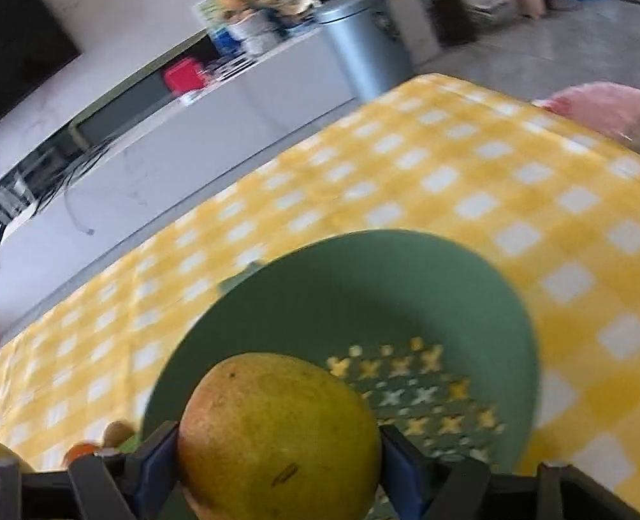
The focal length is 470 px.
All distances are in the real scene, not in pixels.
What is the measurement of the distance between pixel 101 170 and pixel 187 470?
5.627 feet

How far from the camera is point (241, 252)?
1.543 ft

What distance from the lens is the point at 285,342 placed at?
28.6cm

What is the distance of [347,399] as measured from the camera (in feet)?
0.389

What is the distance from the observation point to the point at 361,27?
4.640 feet

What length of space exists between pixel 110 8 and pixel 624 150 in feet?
5.949

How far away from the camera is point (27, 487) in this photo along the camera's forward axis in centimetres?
7.4

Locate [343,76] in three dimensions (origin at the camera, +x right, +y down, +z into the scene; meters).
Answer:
(0.095, -0.684, 1.696)

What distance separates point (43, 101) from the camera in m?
1.613

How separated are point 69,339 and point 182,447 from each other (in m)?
0.475

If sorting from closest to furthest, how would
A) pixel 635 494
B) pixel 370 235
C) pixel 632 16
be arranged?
pixel 635 494 → pixel 370 235 → pixel 632 16

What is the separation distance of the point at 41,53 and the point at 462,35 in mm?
1651

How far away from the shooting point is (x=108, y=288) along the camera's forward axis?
0.555 m

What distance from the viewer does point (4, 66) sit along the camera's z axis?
1416mm

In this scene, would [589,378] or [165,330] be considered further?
[165,330]

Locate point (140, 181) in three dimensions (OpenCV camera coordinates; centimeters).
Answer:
(-65.4, -30.2, 166.9)
